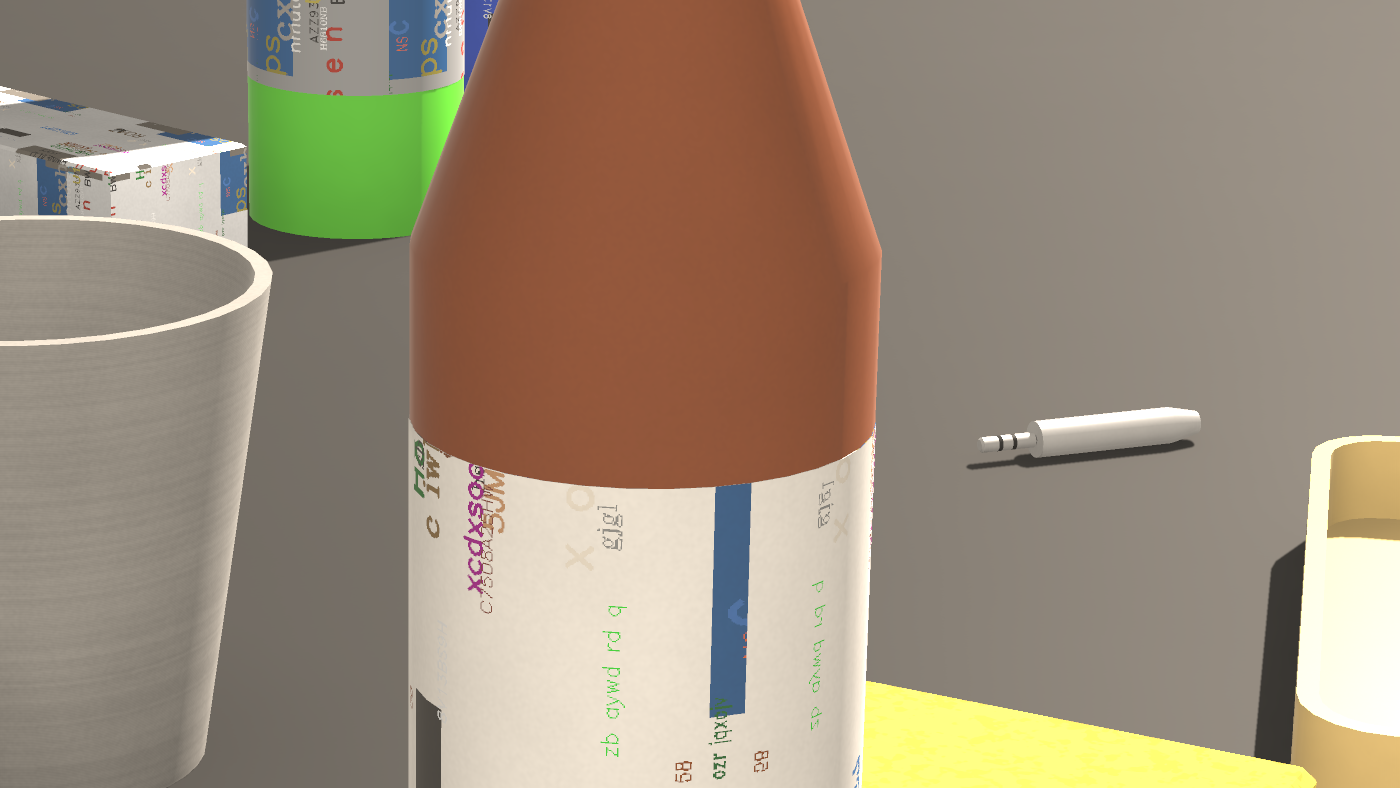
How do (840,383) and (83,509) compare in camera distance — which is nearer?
(840,383)

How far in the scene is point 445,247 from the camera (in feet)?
1.49

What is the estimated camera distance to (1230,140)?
115.0 centimetres

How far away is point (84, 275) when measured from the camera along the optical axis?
0.67 metres

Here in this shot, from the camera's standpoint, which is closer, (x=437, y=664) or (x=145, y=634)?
(x=437, y=664)

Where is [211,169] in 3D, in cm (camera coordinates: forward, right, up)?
(95.1, -12.6, 5.8)

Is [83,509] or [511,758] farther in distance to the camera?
[83,509]

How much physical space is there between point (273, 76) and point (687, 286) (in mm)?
579

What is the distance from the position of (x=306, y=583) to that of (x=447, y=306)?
302mm

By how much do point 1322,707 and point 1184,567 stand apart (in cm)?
13.0

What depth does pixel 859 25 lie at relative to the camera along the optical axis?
1.31 meters

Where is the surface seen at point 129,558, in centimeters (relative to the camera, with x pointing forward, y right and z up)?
(61.9, -9.6, -2.8)

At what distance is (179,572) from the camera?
628 mm

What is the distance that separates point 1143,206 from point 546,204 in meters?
0.64

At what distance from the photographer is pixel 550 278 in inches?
17.42

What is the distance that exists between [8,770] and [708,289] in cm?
23.4

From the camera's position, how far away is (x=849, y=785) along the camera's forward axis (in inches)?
18.85

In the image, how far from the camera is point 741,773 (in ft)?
1.51

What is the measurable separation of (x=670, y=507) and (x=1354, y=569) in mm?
343

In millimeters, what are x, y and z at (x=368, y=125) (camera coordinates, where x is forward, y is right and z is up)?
(1000, -90, 73)

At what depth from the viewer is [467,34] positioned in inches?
41.95
